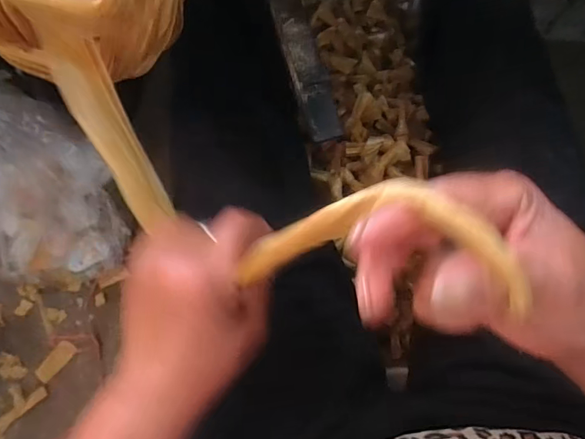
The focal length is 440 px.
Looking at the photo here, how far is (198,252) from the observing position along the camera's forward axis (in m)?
0.274

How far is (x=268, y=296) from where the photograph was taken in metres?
0.292

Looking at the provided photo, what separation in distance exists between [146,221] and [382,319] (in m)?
0.195

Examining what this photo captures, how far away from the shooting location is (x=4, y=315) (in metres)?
0.847

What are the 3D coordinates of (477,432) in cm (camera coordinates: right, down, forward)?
(13.0, 14.7, 30.7)

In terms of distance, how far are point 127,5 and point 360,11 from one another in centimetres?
37.5

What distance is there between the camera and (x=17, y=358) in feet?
2.692

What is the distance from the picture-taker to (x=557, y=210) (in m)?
0.188

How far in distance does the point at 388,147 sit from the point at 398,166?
0.033 meters

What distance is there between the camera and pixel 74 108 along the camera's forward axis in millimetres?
300

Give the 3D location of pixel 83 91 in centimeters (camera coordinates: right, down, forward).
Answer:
(-13.3, -8.5, 30.5)

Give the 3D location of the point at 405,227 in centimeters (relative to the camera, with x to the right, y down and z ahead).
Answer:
(4.6, 0.3, 17.4)

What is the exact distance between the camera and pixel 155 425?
0.265 meters

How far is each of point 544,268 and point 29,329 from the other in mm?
884

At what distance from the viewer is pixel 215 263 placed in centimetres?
26.2

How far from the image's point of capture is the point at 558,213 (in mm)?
188
